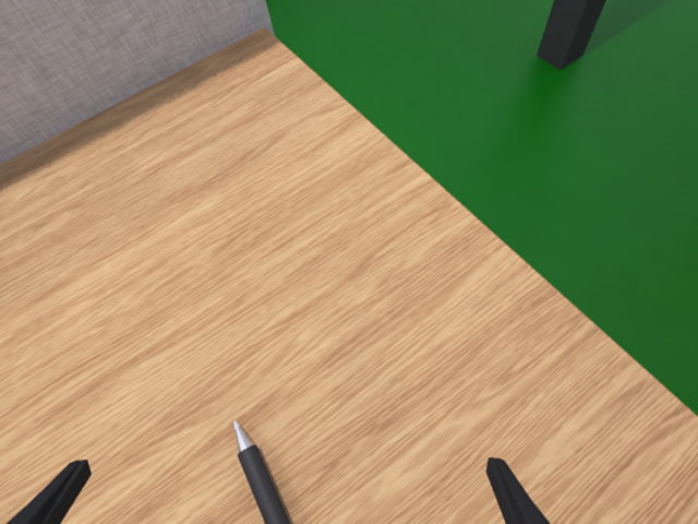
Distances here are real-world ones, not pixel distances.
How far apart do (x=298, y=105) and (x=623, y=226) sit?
3.630 ft

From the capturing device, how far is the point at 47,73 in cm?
45.1

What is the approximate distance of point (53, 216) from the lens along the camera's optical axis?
44.1 centimetres

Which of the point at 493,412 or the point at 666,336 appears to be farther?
the point at 666,336

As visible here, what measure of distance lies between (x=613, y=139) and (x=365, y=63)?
90.6 centimetres

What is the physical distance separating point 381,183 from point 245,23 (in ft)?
0.997

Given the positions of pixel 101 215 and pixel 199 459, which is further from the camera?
pixel 101 215

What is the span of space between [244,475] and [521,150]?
1.338m

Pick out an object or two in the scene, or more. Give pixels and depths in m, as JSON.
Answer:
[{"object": "marker", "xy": [260, 479], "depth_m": 0.292}]

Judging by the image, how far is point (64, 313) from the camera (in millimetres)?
385

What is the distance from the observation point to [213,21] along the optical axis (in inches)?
20.29

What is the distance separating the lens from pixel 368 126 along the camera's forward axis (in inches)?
18.00

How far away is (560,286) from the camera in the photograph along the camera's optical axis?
3.746ft

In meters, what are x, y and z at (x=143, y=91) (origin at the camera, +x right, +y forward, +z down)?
(-0.251, 0.522, -0.209)

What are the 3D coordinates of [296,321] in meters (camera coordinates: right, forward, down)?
(-0.045, 0.360, 0.050)

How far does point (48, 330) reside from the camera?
379 mm

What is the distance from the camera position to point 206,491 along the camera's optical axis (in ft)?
1.000

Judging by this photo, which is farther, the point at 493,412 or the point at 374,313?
the point at 374,313
